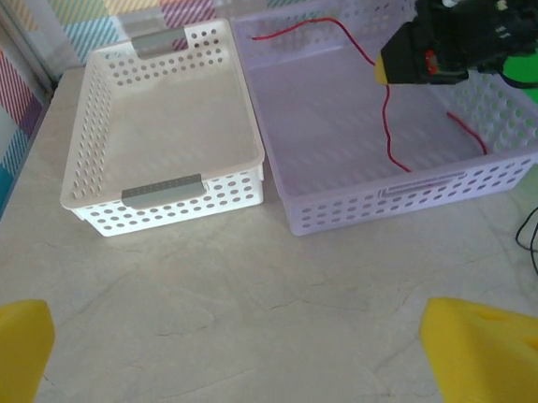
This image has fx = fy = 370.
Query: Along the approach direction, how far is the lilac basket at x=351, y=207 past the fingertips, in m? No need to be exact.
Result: Approx. 0.23 metres
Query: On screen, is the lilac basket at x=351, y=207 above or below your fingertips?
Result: Above
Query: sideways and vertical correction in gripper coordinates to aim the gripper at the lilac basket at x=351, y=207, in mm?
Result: Right: 112 millimetres, down: 104 millimetres
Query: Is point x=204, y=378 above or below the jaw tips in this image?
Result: Below
